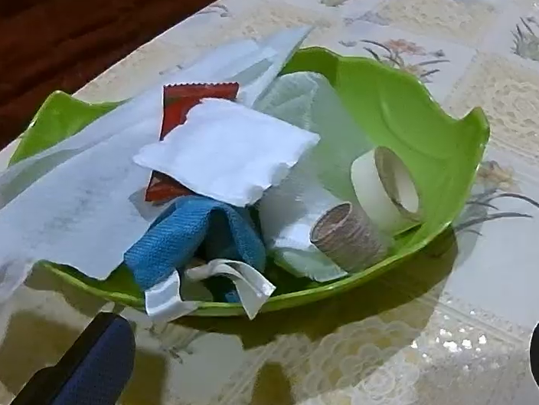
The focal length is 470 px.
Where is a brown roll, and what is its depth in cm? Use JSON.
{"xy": [349, 234], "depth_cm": 15.6}
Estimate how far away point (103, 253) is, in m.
0.158
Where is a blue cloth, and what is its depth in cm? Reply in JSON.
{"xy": [184, 242], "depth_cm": 14.4}
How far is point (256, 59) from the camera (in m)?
0.236
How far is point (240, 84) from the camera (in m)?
0.221
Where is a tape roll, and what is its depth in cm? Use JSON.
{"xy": [387, 188], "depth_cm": 18.6}
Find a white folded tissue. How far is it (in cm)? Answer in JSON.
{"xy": [230, 149], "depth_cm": 17.0}
